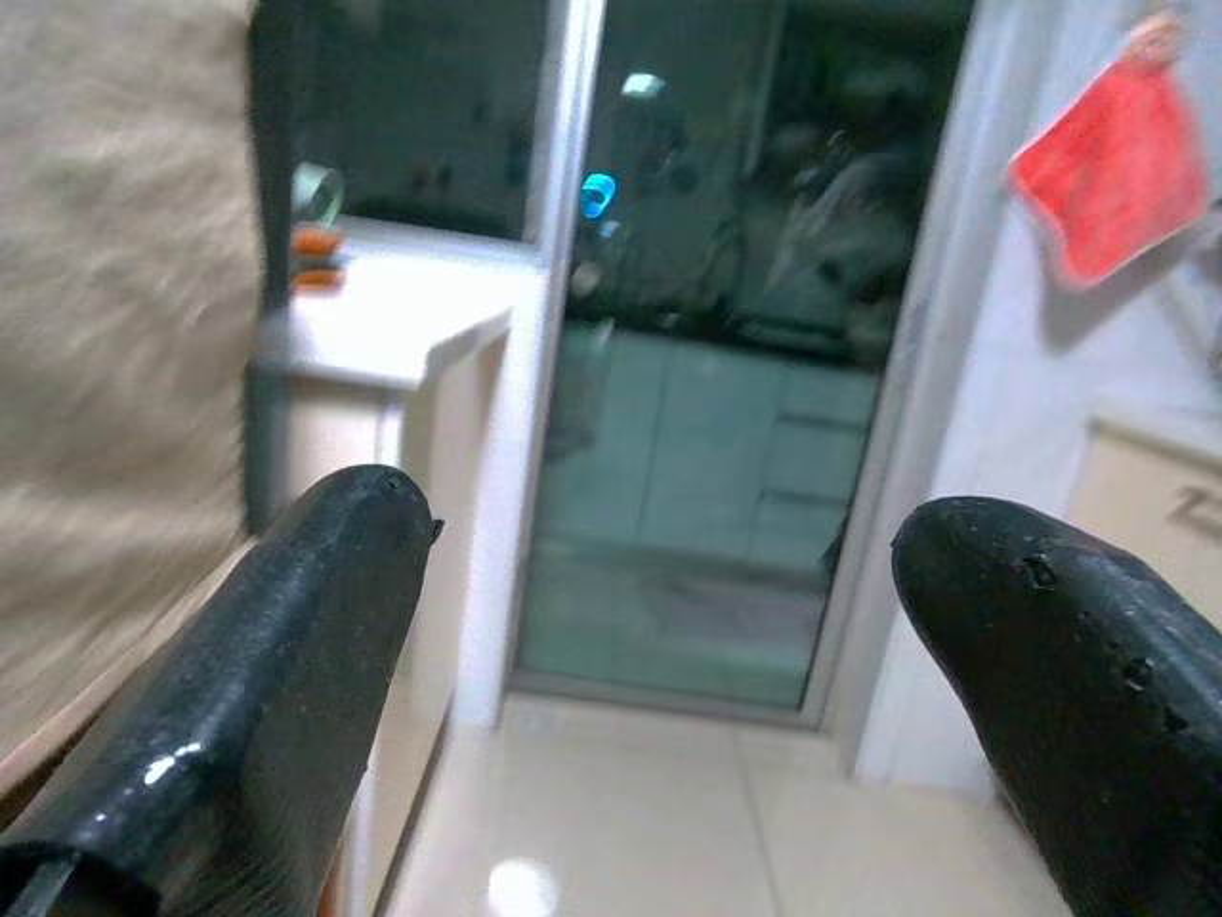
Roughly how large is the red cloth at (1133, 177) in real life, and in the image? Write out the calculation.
True span ≈ 20.2 cm
Endpoints: (1080, 93), (1171, 235)
Apparent span = √((1171 - 1080)² + (235 - 93)²) = 169 px
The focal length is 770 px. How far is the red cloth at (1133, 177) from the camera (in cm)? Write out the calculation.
Depth = focal length · true span / apparent span = 770 · 20.2 / 169 = 92.0 cm
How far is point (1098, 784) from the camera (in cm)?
6.7
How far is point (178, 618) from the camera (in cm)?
42.2
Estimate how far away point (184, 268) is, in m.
0.382
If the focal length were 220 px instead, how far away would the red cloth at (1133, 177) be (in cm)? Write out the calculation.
Depth = focal length · true span / apparent span = 220 · 20.2 / 169 = 26.3 cm
